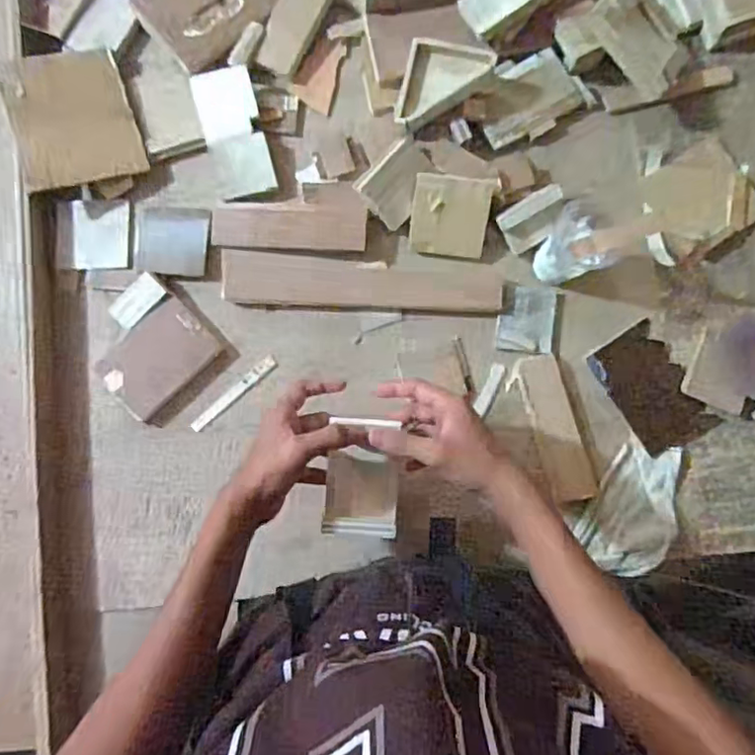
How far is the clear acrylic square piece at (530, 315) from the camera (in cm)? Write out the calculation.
Edge pixels: (526, 286), (526, 353)
Physical size ≈ 7.2 cm
Apparent size = 353 - 286 = 67 px
Focal length ≈ 590 px
Distance from the camera = focal length · physical size / apparent size = 590 · 7.2 / 67 = 63.4 cm
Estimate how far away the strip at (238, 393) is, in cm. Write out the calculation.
Edge pixels: (191, 430), (275, 358)
Physical size ≈ 12.1 cm
Apparent size = √((275 - 191)² + (430 - 358)²) = 111 px
Distance from the camera = focal length · physical size / apparent size = 590 · 12.1 / 111 = 64.3 cm
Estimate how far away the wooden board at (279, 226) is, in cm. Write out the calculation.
Edge pixels: (211, 224), (366, 231)
Physical size ≈ 17.0 cm
Apparent size = √((366 - 211)² + (231 - 224)²) = 155 px
Distance from the camera = focal length · physical size / apparent size = 590 · 17.0 / 155 = 64.7 cm
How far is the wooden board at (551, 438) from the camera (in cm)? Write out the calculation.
Edge pixels: (530, 355), (579, 502)
Physical size ≈ 16.6 cm
Apparent size = √((579 - 530)² + (502 - 355)²) = 155 px
Distance from the camera = focal length · physical size / apparent size = 590 · 16.6 / 155 = 63.2 cm
